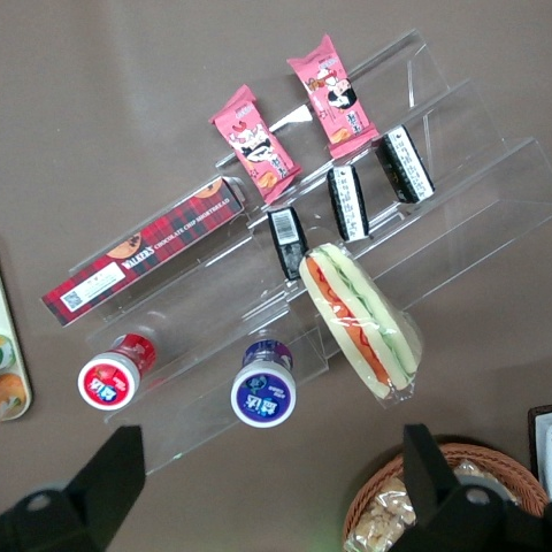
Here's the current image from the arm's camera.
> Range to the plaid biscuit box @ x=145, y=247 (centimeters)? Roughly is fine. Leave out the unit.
46
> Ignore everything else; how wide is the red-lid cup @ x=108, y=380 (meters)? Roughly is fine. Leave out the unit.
0.05
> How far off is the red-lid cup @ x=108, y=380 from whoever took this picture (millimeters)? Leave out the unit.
426
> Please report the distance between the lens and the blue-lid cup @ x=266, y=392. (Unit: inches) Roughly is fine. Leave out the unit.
14
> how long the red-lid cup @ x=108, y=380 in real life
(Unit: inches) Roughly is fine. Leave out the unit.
4
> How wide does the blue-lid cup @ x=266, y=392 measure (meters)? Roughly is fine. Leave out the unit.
0.05
